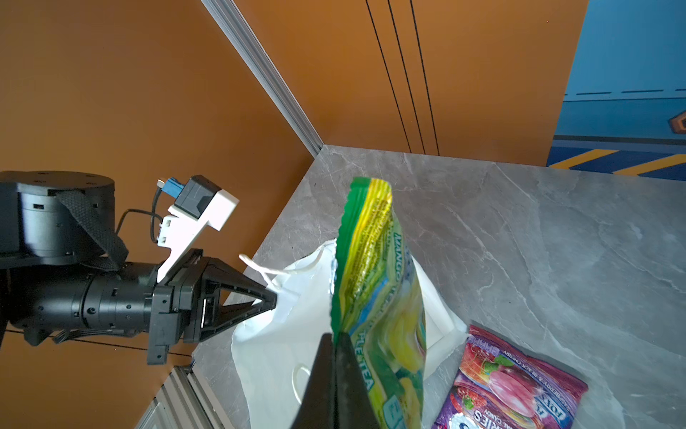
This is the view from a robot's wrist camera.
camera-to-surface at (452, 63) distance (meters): 0.406
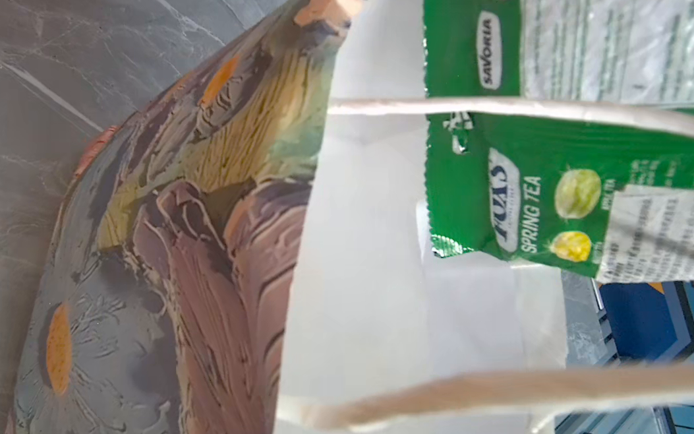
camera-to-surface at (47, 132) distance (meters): 0.298
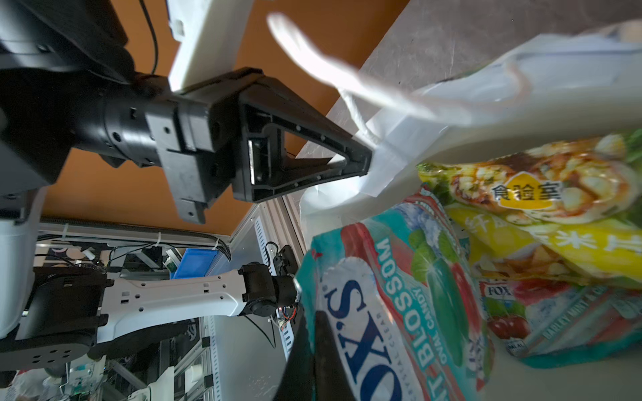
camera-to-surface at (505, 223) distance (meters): 0.163
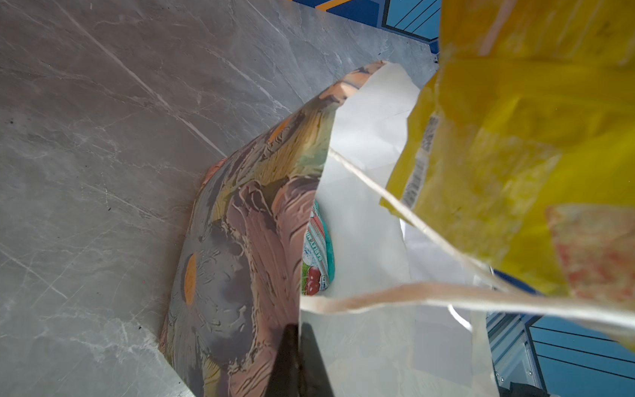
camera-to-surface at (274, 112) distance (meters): 0.410
